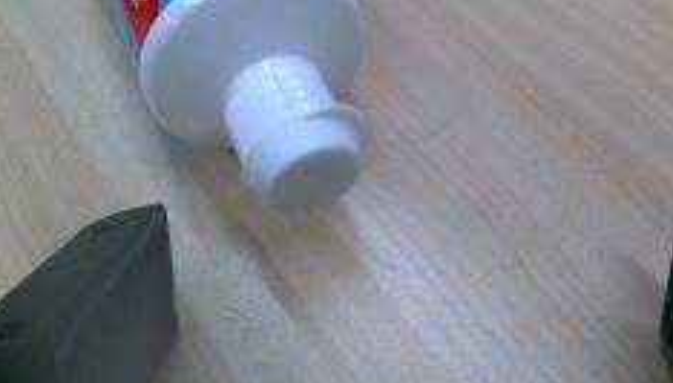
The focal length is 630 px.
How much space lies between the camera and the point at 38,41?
5.35 inches

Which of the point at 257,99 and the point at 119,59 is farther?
the point at 119,59

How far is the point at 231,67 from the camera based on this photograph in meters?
0.10

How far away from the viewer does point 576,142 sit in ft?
0.40

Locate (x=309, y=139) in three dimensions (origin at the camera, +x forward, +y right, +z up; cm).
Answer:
(9.5, -0.4, 0.8)

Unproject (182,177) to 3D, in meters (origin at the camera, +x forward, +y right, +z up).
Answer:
(0.126, -0.030, 0.003)

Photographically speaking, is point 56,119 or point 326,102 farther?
point 56,119

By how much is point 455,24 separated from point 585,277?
61 mm

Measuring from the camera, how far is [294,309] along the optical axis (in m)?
0.11

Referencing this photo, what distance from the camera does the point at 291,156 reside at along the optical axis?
94 mm

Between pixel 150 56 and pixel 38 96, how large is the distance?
0.153 feet

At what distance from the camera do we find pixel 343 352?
0.355ft

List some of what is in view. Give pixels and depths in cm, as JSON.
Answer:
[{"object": "white cap", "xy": [297, 139], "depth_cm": 9.5}]

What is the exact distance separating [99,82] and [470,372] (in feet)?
0.30

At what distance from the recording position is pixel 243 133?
0.10m

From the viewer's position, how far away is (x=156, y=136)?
12.8cm

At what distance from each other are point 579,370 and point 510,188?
3.6 centimetres

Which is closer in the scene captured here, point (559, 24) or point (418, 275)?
point (418, 275)
